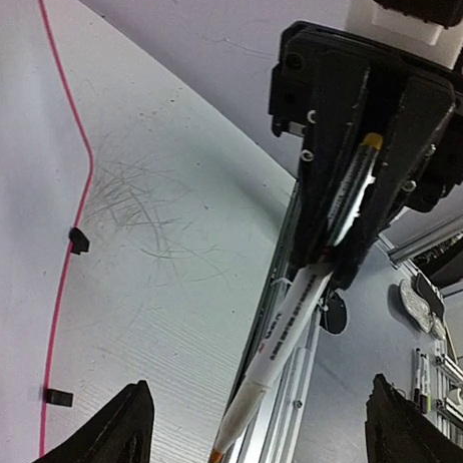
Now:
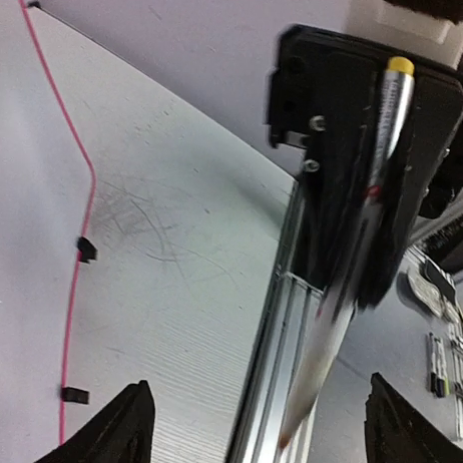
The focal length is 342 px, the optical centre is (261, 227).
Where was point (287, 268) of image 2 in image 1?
[282, 273]
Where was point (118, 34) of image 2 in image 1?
[130, 14]
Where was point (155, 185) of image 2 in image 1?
[155, 176]
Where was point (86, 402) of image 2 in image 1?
[70, 404]
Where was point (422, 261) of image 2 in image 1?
[414, 274]
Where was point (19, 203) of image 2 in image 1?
[11, 186]
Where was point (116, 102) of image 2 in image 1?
[122, 85]
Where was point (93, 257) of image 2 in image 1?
[85, 249]
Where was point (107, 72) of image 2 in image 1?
[115, 52]
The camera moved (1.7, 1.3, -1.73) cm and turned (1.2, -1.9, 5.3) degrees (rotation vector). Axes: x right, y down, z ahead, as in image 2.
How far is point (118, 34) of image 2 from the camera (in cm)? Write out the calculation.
Same point in image 1: (130, 14)
Lens distortion: too large to triangulate
Estimated depth ≈ 58.8 cm
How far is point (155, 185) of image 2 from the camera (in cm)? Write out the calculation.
Same point in image 1: (155, 176)
Lens distortion: too large to triangulate
Estimated depth ≈ 48.0 cm
